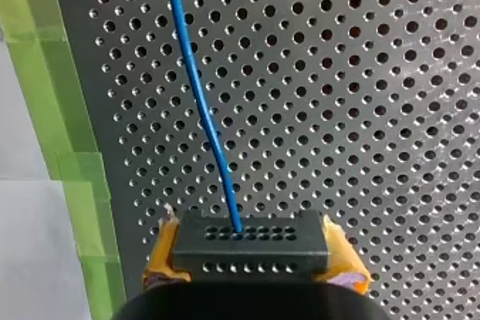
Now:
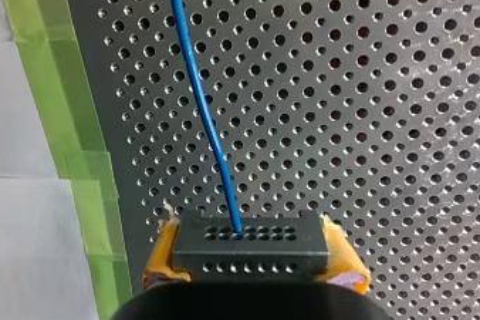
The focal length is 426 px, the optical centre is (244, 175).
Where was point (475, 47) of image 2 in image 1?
[465, 47]
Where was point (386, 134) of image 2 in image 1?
[378, 133]
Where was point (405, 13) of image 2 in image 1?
[396, 13]
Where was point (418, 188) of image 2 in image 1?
[410, 187]
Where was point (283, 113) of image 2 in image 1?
[275, 112]
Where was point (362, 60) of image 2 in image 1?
[354, 60]
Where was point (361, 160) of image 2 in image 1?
[353, 159]
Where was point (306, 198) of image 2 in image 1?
[298, 198]
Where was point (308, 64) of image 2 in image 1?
[300, 64]
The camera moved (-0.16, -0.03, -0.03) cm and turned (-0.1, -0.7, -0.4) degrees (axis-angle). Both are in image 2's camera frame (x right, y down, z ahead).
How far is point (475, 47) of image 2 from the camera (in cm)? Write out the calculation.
In image 1: (465, 47)
Lens distortion: small
Corrected for the turn = (465, 47) rotated by (0.1, 0.7, 0.4) degrees = (473, 47)
Shift in x = 473 − 475 = -2 px, too small to triangulate
Depth ≈ 30.8 cm
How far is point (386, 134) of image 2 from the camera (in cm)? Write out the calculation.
In image 1: (378, 133)
Lens distortion: small
Corrected for the turn = (378, 133) rotated by (0.1, 0.7, 0.4) degrees = (384, 133)
Shift in x = 384 − 386 = -2 px, too small to triangulate
Depth ≈ 34.6 cm
